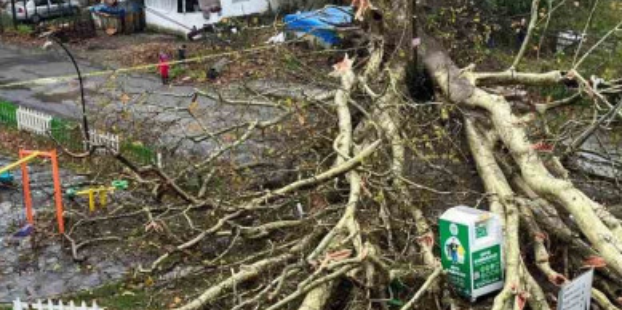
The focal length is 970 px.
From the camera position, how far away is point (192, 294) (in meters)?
12.2

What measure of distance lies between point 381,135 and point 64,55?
16.5 m

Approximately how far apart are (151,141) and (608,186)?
8.54 meters

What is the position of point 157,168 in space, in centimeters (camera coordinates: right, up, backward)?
(-192, -17, -1231)

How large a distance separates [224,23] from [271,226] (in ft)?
55.5

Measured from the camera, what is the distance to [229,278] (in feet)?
36.7

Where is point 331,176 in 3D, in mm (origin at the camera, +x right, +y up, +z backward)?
(275, -281, -12559)

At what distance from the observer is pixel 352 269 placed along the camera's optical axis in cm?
1077

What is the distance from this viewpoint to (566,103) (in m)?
14.2

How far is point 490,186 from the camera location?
12745 millimetres

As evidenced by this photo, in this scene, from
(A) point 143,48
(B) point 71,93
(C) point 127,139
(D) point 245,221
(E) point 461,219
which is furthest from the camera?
(A) point 143,48

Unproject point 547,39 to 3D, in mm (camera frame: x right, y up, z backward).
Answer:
(6203, 3037, -25155)

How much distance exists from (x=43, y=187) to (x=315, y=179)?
617 centimetres

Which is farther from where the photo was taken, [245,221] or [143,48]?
[143,48]

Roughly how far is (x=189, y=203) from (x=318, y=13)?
14718 millimetres

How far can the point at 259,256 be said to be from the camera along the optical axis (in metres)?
12.1

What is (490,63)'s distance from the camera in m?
22.0

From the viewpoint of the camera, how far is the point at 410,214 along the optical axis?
12567mm

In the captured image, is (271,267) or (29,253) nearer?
(271,267)

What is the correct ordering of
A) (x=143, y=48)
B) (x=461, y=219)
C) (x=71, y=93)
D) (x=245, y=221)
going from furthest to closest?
(x=143, y=48), (x=71, y=93), (x=245, y=221), (x=461, y=219)

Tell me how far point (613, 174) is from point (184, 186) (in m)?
6.92

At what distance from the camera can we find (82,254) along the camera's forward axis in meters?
13.8

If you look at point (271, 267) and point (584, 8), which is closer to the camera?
point (271, 267)
